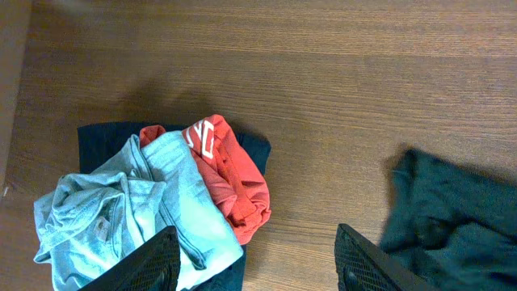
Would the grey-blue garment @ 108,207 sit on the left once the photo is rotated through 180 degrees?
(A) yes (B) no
B

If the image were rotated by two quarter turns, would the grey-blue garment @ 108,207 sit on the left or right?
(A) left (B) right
B

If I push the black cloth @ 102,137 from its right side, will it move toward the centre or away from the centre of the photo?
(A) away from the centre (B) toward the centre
A

